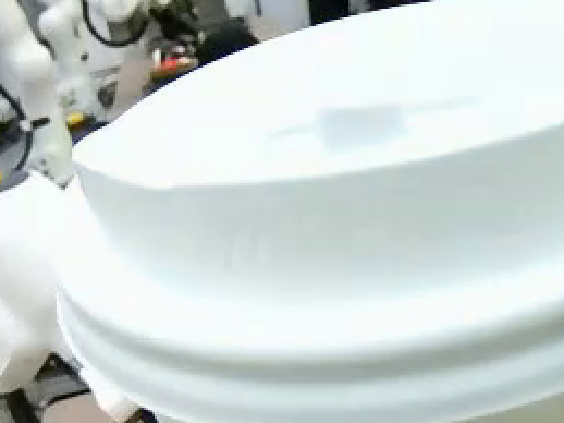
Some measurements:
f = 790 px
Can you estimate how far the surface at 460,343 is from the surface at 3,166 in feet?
Roughly 8ft in a straight line.
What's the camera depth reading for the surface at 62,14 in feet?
About 9ft from the camera.
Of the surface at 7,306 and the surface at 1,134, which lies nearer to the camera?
Going with the surface at 7,306.
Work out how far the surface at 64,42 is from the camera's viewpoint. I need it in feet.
I'd say 9ft.
